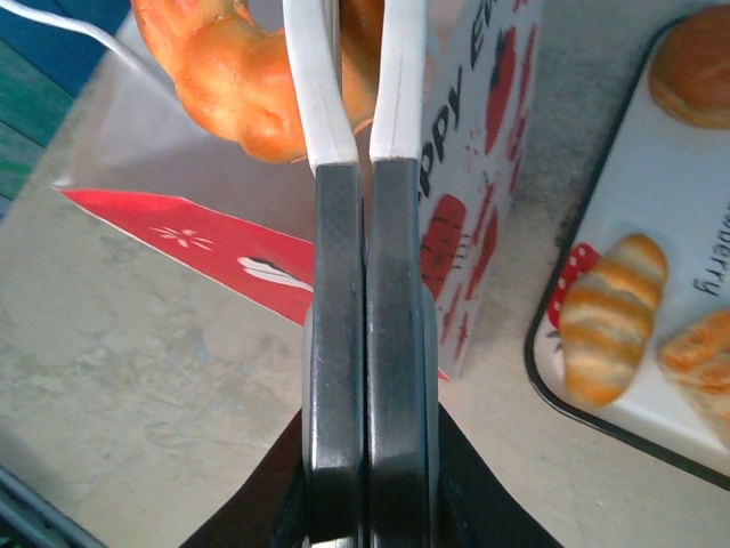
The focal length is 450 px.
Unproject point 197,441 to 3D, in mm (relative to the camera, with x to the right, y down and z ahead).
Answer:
(-146, 148, 387)

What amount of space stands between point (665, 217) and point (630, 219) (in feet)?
0.083

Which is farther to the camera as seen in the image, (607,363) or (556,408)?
(556,408)

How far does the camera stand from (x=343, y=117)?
3.28 inches

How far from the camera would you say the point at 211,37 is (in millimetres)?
131

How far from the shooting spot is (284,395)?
0.381m

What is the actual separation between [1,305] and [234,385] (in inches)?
12.00

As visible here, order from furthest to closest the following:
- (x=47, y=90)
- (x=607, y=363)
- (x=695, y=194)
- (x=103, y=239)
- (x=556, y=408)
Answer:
(x=47, y=90)
(x=103, y=239)
(x=695, y=194)
(x=556, y=408)
(x=607, y=363)

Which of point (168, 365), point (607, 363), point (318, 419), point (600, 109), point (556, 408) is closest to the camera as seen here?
point (318, 419)

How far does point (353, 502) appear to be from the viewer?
65 mm

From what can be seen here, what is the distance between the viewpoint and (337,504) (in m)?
0.065

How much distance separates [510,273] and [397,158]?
309 millimetres

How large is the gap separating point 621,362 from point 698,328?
53mm

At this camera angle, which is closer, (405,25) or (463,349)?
(405,25)

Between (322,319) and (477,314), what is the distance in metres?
0.307

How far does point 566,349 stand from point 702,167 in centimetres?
18.9

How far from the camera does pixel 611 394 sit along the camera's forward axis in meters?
0.297

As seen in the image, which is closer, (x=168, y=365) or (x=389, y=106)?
(x=389, y=106)

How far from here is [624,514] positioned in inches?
11.80

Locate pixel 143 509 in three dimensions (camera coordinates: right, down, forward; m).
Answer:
(-0.192, 0.205, 0.382)

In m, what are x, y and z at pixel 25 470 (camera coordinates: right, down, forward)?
(-0.323, 0.189, 0.421)

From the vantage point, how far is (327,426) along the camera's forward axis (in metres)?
0.067

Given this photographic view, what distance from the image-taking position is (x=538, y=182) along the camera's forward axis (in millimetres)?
382
